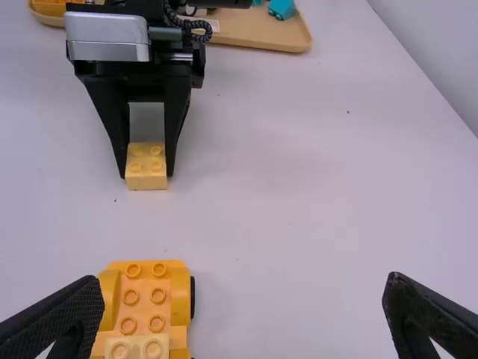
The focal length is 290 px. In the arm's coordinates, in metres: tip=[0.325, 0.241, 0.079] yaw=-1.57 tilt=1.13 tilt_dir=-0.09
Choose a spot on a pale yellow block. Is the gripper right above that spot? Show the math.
Pale yellow block: pixel (138, 348)
Spot straight below the gripper: (206, 350)
Gap right in the image ~ -0.038 m
Gap up in the image ~ -0.006 m
Image right, in the arm's axes = (cos(yaw), sin(yaw)) = (cos(-1.57), sin(-1.57)) = (0.001, -1.000)
Image up, in the arm's axes = (-sin(yaw), cos(yaw)) = (1.000, 0.001)
Move = gap right * image right + gap up * image up = -0.038 * (0.001, -1.000) + (-0.006) * (1.000, 0.001) = (-0.006, 0.038) m
Goal = tip + move = (0.325, 0.241) + (-0.006, 0.038) = (0.319, 0.279) m
Distance to move = sqrt((-0.006)**2 + 0.038**2) = 0.038 m
Lined up (within 0.02 m)? 0.038 >= 0.02, so no
